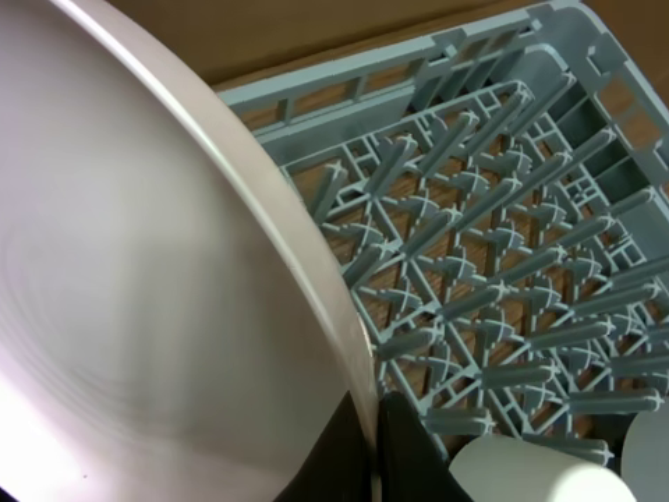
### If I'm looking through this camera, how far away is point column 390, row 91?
31.6 centimetres

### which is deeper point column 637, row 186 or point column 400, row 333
point column 637, row 186

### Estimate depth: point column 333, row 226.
32.3 centimetres

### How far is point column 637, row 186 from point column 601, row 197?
3.2 centimetres

